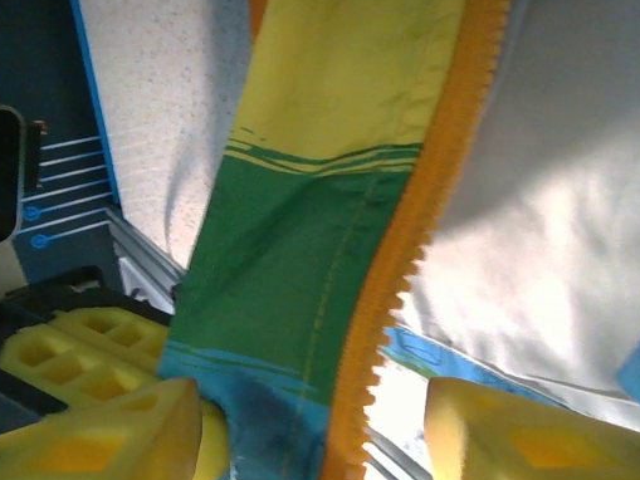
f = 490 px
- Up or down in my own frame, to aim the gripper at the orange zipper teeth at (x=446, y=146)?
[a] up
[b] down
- [a] up
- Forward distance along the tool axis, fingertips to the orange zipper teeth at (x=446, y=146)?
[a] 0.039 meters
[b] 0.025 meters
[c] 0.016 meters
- [a] 0.039 meters
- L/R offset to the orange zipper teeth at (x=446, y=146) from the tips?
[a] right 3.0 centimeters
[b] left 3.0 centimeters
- [a] right 3.0 centimeters
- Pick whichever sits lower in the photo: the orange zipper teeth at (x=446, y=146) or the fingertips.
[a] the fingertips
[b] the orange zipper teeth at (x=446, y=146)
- [a] the fingertips
